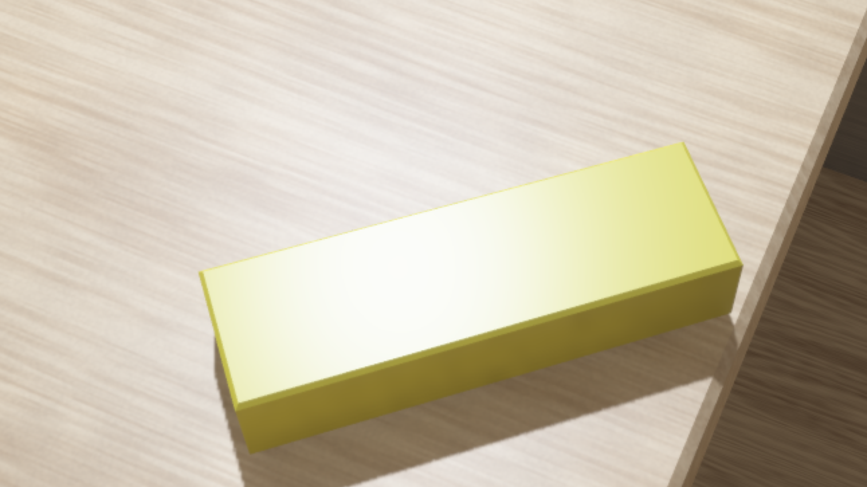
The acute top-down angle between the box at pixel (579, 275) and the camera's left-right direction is 17°.
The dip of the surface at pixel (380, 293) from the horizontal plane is 0°.
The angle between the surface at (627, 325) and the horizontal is 90°.
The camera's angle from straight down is 33°.
